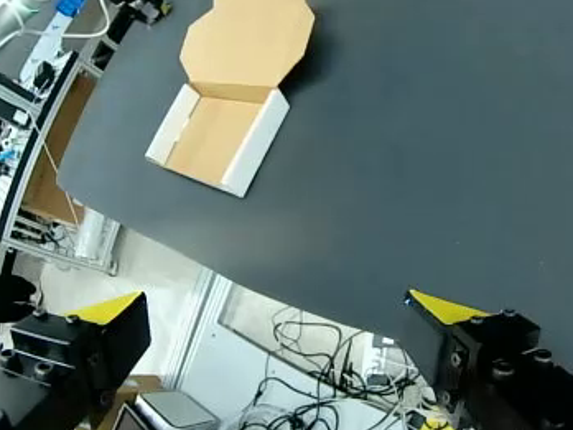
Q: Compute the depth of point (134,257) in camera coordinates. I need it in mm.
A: 1717
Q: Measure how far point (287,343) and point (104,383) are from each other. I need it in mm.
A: 1146
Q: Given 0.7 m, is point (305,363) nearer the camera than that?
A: No
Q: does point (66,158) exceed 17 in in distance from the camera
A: Yes
